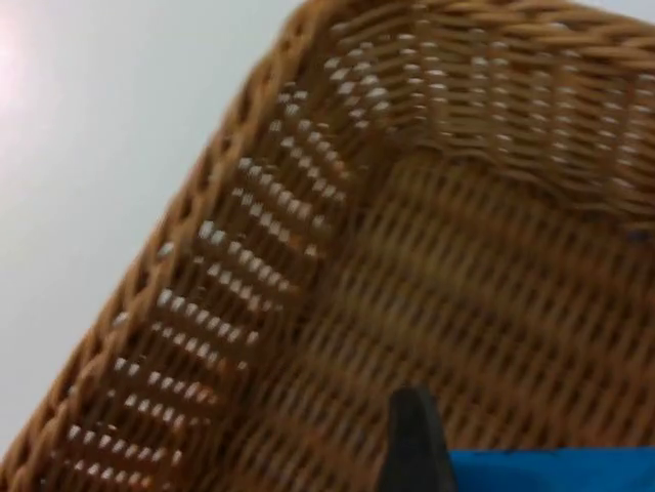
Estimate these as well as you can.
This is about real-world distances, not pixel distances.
Measure the straight-line distance from the spot at pixel x=604, y=317 to the spot at pixel x=195, y=323. Tell me briefly. -> Best guess: 133 mm.
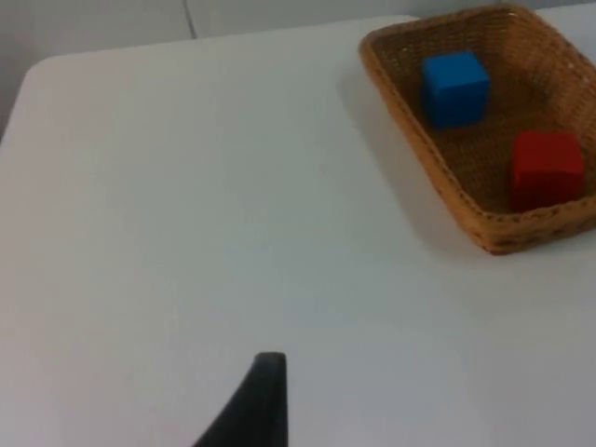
Measure the straight-line distance from the spot at pixel x=447, y=44 to the spot at pixel x=175, y=427. Tell me briefly. -> Best guess: 475 mm.
